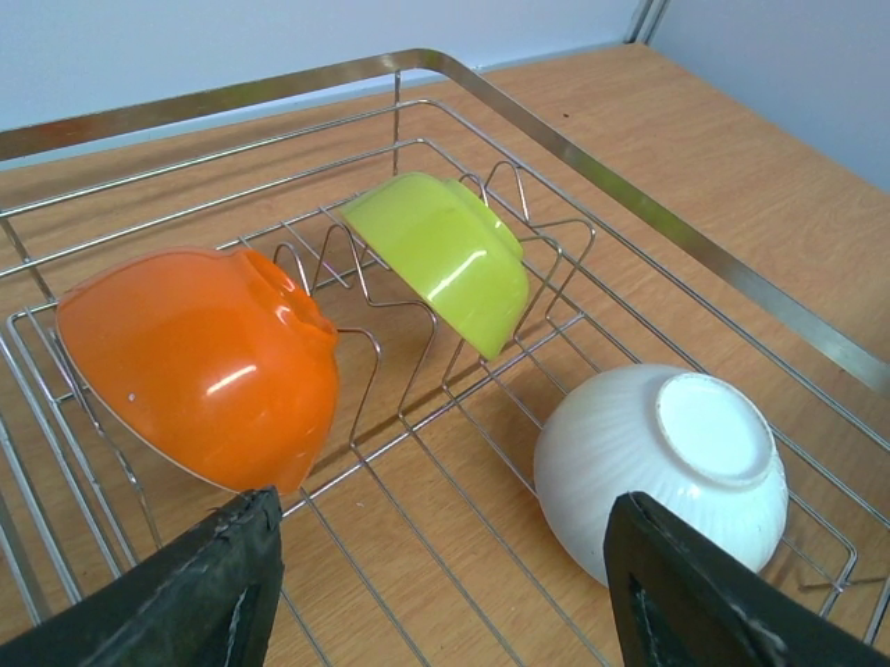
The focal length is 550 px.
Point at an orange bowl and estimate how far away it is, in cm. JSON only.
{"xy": [199, 343], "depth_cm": 18.4}
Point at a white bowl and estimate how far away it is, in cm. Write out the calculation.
Location: (665, 431)
Edge pixels: (536, 482), (781, 460)
Apparent size = √((781 − 536)² + (482 − 460)²) = 246 px
Actual size ≈ 10.6 cm
Distance from the camera = focal length × actual size / apparent size = 550 × 10.6 / 246 = 23.7 cm
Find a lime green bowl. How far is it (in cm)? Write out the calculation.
Location: (424, 223)
Edge pixels: (385, 182), (520, 317)
Apparent size = √((520 − 385)² + (317 − 182)²) = 191 px
Actual size ≈ 9.3 cm
Distance from the camera = focal length × actual size / apparent size = 550 × 9.3 / 191 = 26.8 cm
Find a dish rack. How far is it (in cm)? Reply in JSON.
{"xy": [424, 559], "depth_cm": 26.5}
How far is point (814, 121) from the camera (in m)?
0.648
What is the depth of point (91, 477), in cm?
23.8
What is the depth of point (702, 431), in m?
0.230
